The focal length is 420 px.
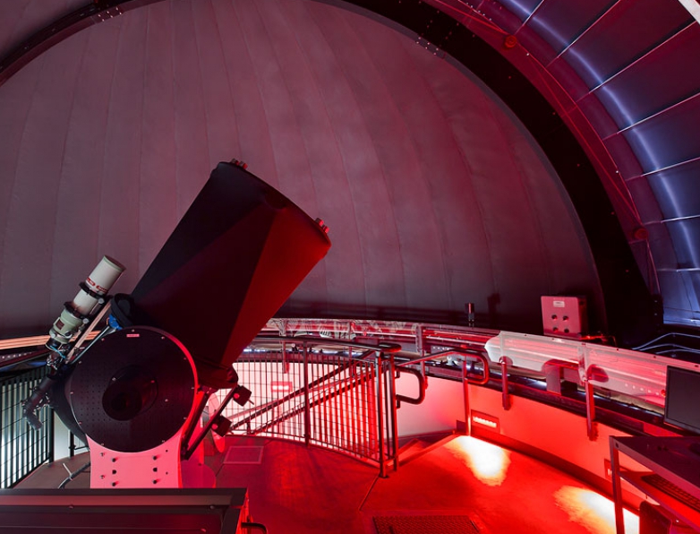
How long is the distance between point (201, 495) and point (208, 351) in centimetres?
102

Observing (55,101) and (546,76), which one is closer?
(546,76)

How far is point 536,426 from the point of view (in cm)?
475

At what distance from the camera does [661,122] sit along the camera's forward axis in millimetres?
4538

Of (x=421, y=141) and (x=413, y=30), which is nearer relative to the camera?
(x=413, y=30)

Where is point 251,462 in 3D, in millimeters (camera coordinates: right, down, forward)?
(-1068, 2099, 4505)

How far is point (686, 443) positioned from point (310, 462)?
328 centimetres

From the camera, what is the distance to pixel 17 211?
675 centimetres

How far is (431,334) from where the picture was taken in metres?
6.24

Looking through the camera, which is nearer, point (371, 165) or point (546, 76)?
point (546, 76)

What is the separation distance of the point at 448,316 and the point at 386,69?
392 cm

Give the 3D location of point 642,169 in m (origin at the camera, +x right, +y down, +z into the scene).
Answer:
(3.44, -1.15, 4.96)

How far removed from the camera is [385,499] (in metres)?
3.83

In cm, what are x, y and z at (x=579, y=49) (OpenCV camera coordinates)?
(262, -248, 474)

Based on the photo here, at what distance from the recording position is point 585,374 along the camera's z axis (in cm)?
399

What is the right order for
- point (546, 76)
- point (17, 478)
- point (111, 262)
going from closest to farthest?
point (111, 262)
point (17, 478)
point (546, 76)

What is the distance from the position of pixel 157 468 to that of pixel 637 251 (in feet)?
18.1

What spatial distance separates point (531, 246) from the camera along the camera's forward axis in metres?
6.03

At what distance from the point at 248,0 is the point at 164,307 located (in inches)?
223

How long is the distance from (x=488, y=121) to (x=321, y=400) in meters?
4.41

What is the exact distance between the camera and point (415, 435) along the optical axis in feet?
20.9

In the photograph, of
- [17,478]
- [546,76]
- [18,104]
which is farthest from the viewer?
[18,104]

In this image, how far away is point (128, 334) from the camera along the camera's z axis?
1929mm
